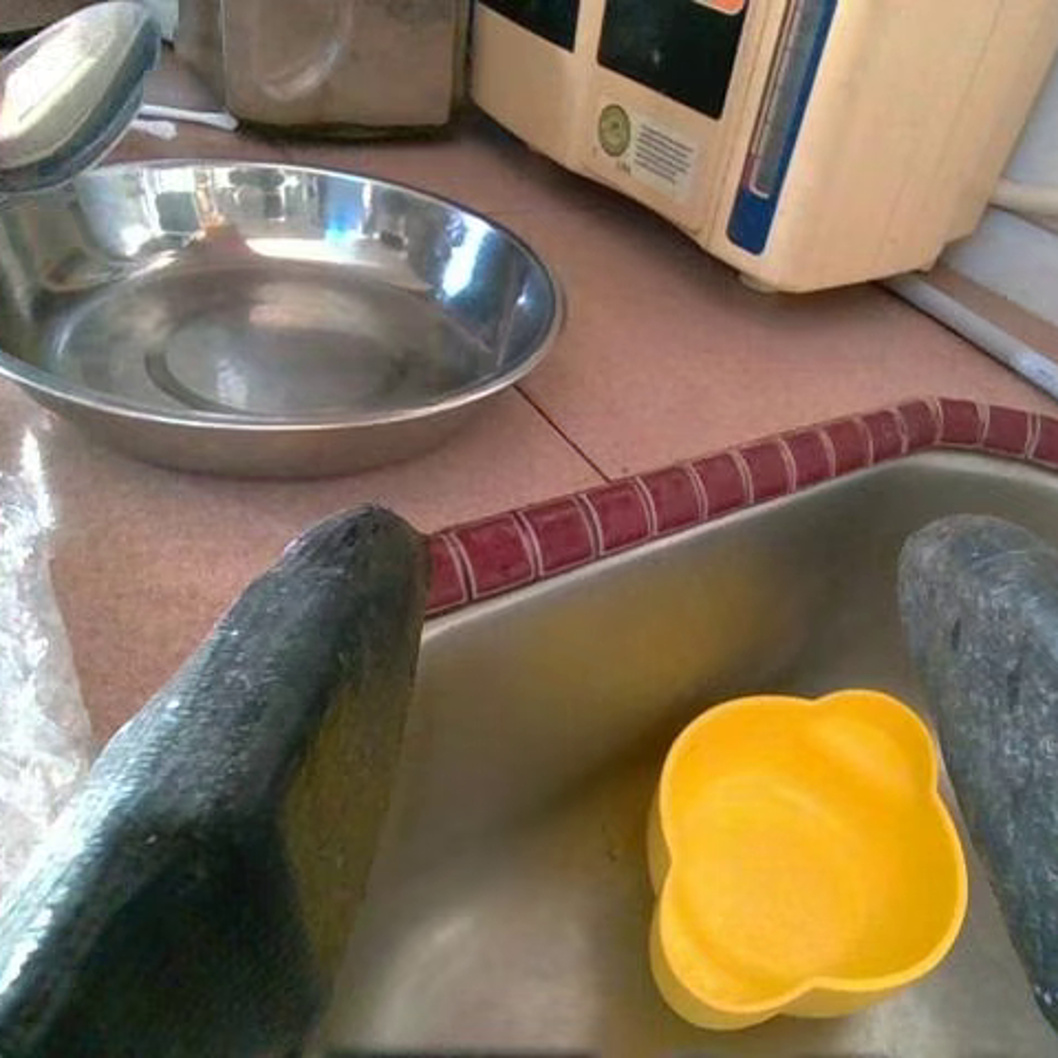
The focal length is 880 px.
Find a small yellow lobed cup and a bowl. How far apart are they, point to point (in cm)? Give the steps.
Small yellow lobed cup: at (805, 849), depth ≈ 31.2 cm
Bowl: at (228, 318), depth ≈ 27.8 cm
Offset in the image plane ≈ 26.3 cm
Depth offset = 31.2 - 27.8 = 3.4 cm
Distance = √(offset in the image plane² + depth offset²) = √(26.3² + 3.4²) = 26.5 cm
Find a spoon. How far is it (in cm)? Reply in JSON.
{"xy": [60, 98], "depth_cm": 23.8}
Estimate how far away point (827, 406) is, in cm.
31.1
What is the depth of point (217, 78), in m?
0.39
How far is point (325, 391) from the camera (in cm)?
26.3
